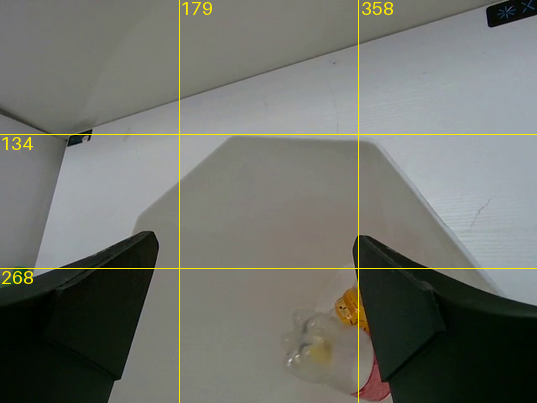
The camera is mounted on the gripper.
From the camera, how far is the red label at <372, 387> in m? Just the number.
0.370

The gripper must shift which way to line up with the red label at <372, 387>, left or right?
right

